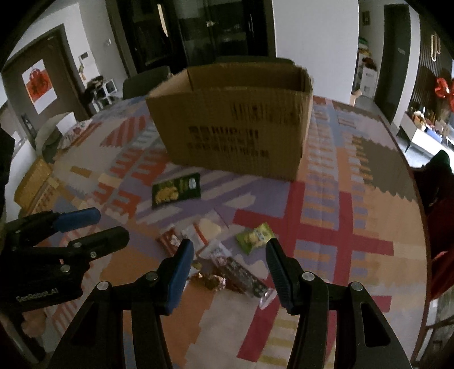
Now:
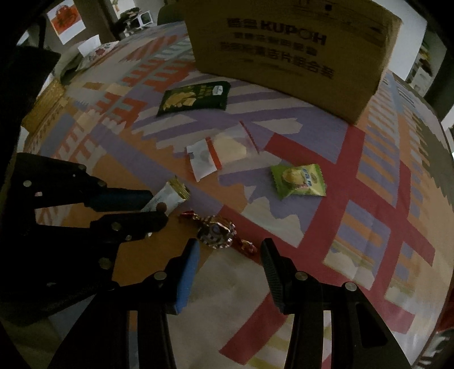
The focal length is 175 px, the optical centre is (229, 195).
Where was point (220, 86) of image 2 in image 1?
[193, 179]
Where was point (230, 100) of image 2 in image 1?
[202, 188]
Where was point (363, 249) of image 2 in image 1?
[315, 267]
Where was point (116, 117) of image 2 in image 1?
[117, 209]
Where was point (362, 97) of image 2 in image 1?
[293, 162]
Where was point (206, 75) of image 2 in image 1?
[179, 167]
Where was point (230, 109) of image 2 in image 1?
[204, 196]
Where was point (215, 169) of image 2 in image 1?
[203, 245]
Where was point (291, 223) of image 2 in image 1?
[259, 265]
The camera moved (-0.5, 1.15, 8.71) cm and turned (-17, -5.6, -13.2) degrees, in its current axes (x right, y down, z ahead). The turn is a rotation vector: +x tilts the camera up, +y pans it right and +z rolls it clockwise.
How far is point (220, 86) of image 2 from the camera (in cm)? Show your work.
Match in image 1: (193, 179)
Lens distortion: too large to triangulate
Depth ≈ 17.9 cm
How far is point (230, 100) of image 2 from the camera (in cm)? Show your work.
Match in image 1: (202, 188)
Lens distortion: too large to triangulate
Depth ≈ 18.4 cm
